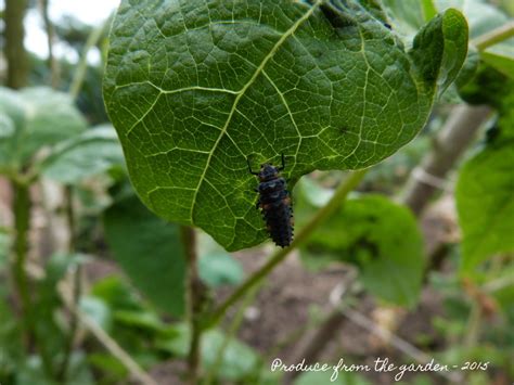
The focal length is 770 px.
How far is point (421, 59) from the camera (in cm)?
14.3
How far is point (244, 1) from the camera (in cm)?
14.1
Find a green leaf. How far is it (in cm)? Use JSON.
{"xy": [374, 246], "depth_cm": 24.8}
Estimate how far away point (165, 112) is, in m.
0.140
